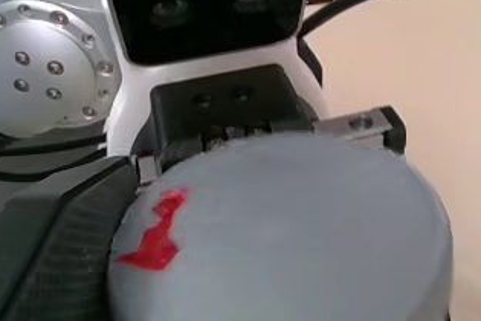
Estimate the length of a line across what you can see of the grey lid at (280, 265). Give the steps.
Real size ~ 4.4 cm
Endpoints: (111, 284), (451, 247)
Size in the image = sqrt((451 - 111)**2 + (284 - 247)**2) = 342 px
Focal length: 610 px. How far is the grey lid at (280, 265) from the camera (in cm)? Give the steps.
Distance = focal length * real size / size in the image = 610 * 4.4 / 342 = 7.8 cm
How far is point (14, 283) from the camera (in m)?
0.06
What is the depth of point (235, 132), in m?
0.13
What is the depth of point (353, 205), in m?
0.08
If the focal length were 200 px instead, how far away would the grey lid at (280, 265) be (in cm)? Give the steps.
Distance = focal length * real size / size in the image = 200 * 4.4 / 342 = 2.6 cm
